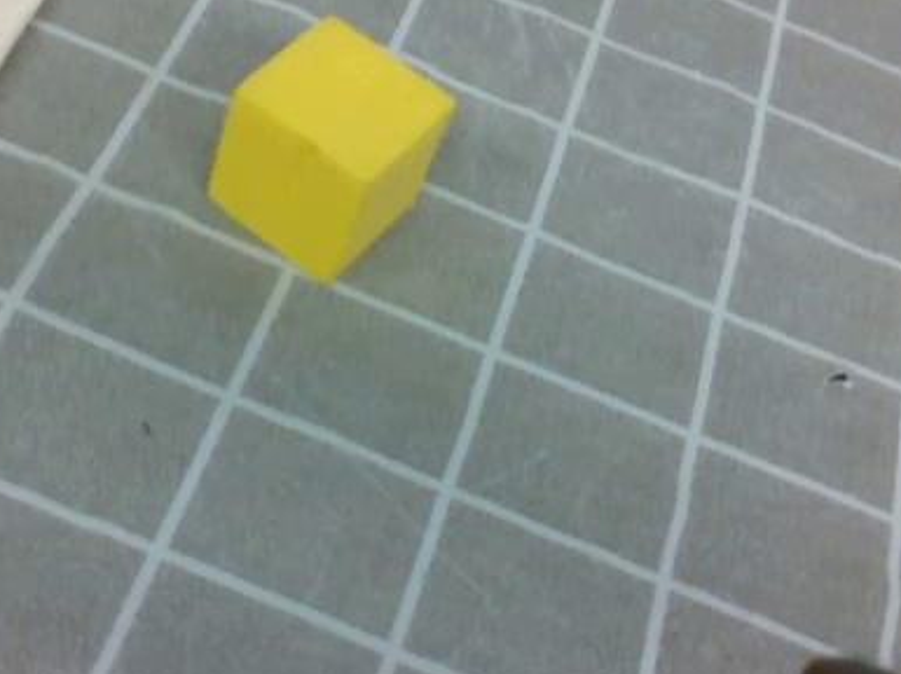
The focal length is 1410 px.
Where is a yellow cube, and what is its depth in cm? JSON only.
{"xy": [333, 146], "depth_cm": 29.0}
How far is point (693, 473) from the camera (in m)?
0.310
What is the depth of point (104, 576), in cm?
26.3
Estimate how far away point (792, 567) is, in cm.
30.3
